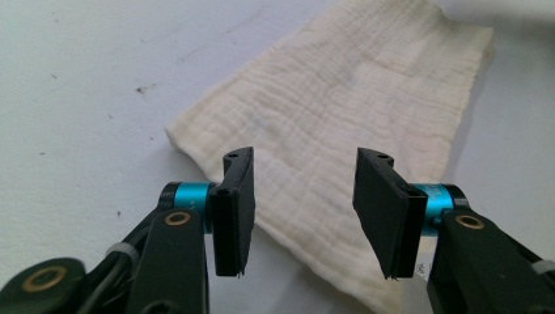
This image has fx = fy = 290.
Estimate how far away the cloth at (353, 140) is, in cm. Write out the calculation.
Real span ≈ 14.7 cm
Edge pixels: (212, 91), (442, 171)
Span in pixels = √((442 − 212)² + (171 − 91)²) = 244 px
Distance = focal length × real span ÷ span in pixels = 290 × 14.7 ÷ 244 = 17.5 cm
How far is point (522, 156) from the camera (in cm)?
19.1
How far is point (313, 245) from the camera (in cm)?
13.7
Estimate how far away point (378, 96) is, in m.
0.207
